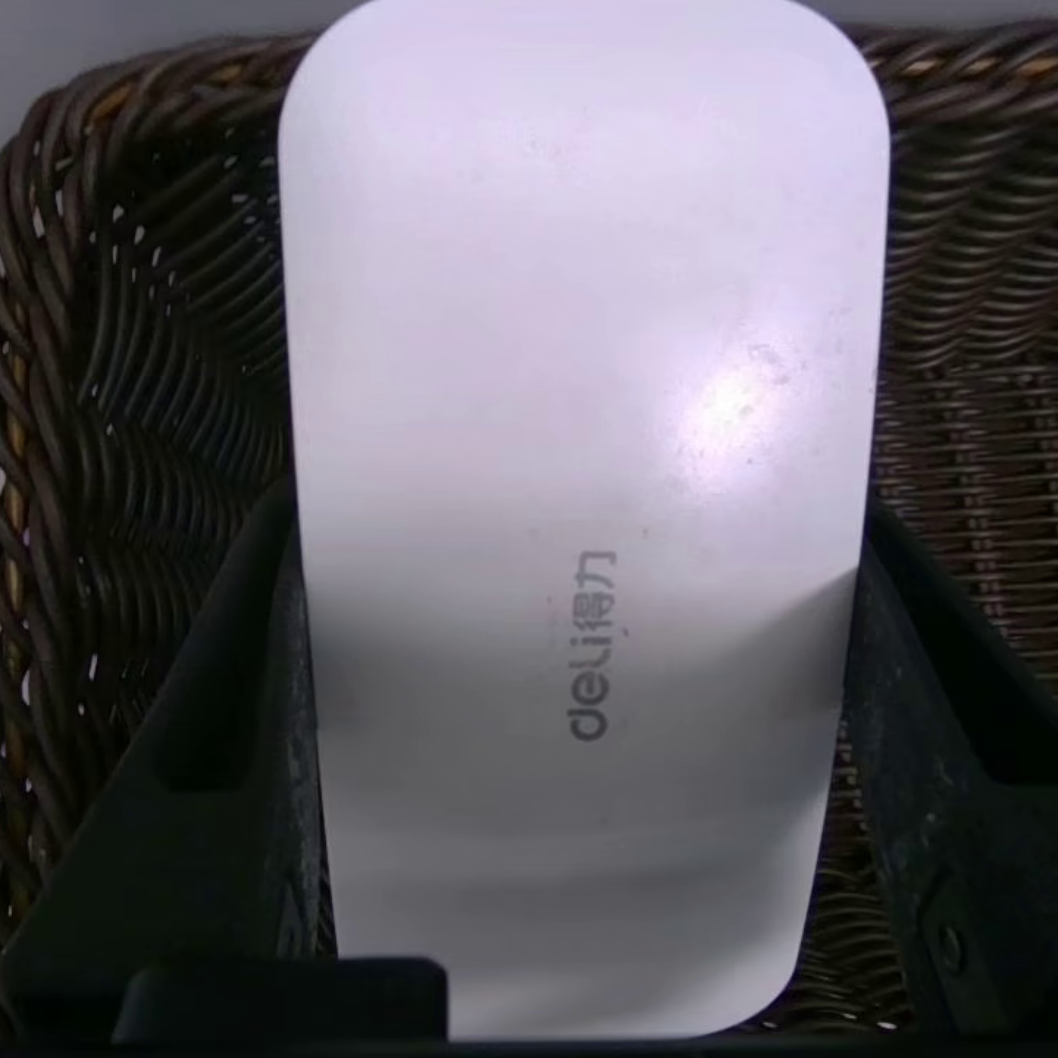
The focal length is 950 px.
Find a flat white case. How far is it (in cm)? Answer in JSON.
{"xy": [572, 487], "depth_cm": 11.0}
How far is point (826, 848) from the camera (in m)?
0.236
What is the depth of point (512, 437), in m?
0.108
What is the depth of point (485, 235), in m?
0.102
